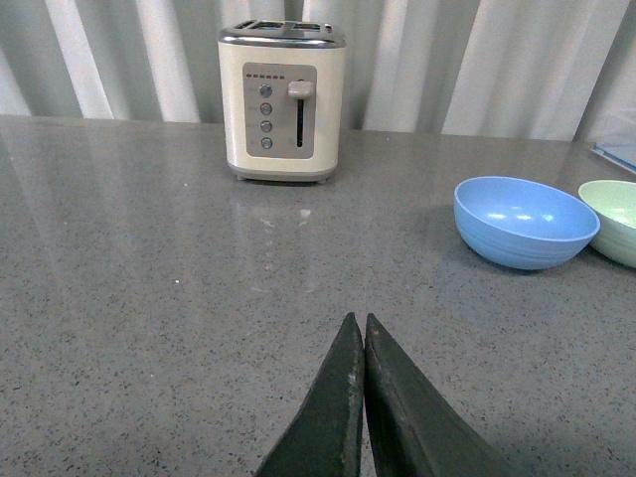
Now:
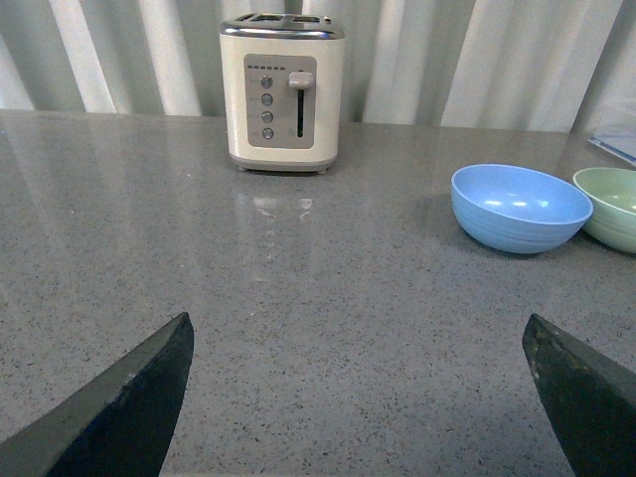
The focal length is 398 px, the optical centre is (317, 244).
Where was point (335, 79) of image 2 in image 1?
[335, 88]
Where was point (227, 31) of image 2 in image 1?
[225, 39]
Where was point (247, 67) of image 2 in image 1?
[246, 75]
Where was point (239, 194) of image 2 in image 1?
[237, 204]
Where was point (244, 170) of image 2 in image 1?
[243, 179]
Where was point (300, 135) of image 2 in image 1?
[300, 145]
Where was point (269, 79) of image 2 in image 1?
[269, 88]
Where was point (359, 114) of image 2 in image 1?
[359, 121]
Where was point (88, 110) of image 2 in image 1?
[85, 116]
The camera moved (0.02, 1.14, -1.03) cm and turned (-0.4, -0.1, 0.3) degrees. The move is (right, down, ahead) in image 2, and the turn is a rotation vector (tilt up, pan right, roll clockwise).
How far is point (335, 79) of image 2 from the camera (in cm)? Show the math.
In image 1: (335, 88)
Lens distortion: small
With the camera's turn undone = (335, 88) rotated by (0.4, 0.1, -0.3) degrees = (335, 85)
Disparity in y = 85 − 79 = 6 px, too small to triangulate
Estimated depth ≈ 47.4 cm
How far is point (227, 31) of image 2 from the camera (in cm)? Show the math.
In image 1: (225, 39)
Lens distortion: small
With the camera's turn undone = (225, 39) rotated by (0.4, 0.1, -0.3) degrees = (224, 36)
Disparity in y = 36 − 31 = 5 px, too small to triangulate
Estimated depth ≈ 44.8 cm
